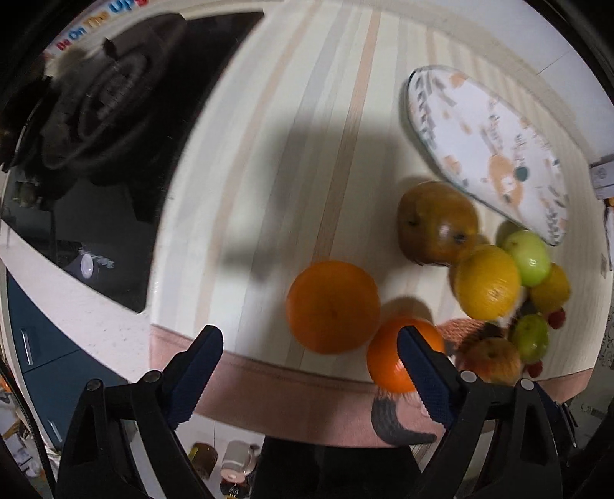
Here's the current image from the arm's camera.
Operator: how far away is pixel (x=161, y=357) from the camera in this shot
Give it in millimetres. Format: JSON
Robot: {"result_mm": 185}
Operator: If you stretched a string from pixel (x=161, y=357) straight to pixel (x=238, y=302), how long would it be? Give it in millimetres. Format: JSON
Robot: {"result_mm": 106}
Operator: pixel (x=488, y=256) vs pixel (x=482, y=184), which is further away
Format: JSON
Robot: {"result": "pixel (x=482, y=184)"}
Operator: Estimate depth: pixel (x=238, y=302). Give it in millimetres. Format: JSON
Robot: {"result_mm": 186}
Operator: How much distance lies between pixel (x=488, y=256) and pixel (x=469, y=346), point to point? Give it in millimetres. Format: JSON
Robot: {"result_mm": 107}
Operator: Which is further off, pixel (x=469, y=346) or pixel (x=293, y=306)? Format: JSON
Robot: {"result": "pixel (x=469, y=346)"}
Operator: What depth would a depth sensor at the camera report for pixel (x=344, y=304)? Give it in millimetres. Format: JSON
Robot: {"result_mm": 140}
